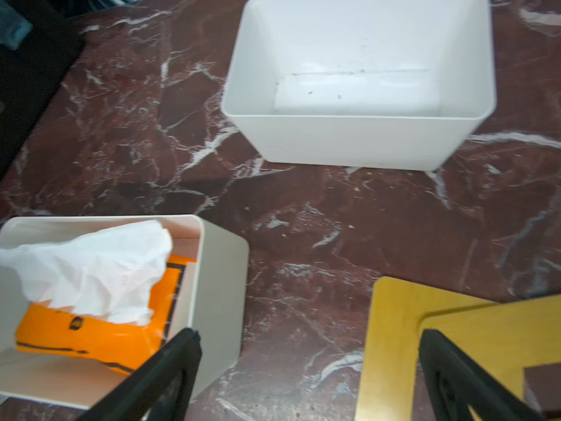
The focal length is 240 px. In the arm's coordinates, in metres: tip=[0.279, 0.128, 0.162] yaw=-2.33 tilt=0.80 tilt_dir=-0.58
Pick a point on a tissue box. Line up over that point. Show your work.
Tissue box: at (53, 379)
Where the gripper would land: (334, 311)
Error right in the image ≈ -0.223 m
Error up in the image ≈ -0.048 m
Image right, in the arm's axes = (cos(yaw), sin(yaw)) = (cos(-2.33), sin(-2.33)) = (-0.688, -0.725)
Image up, in the arm's axes = (-sin(yaw), cos(yaw)) = (0.725, -0.688)
Move = error right · image right + error up · image up = -0.223 · (-0.688, -0.725) + (-0.048) · (0.725, -0.688) = (0.119, 0.195) m
Target = tip + move = (0.279, 0.128) + (0.119, 0.195) = (0.398, 0.323) m
Distance to move = √(0.119² + 0.195²) = 0.228 m
Lined up before the move (within 0.02 m)? 0.228 ≥ 0.02, so no
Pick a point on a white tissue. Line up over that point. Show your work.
White tissue: at (95, 274)
Where the gripper would land: (334, 311)
Error right in the image ≈ -0.192 m
Error up in the image ≈ 0.029 m
Image right, in the arm's axes = (cos(yaw), sin(yaw)) = (cos(-2.33), sin(-2.33)) = (-0.688, -0.725)
Image up, in the arm's axes = (-sin(yaw), cos(yaw)) = (0.725, -0.688)
Move = error right · image right + error up · image up = -0.192 · (-0.688, -0.725) + 0.029 · (0.725, -0.688) = (0.153, 0.119) m
Target = tip + move = (0.279, 0.128) + (0.153, 0.119) = (0.432, 0.247) m
Distance to move = √(0.153² + 0.119²) = 0.194 m
Lined up before the move (within 0.02 m)? 0.194 ≥ 0.02, so no
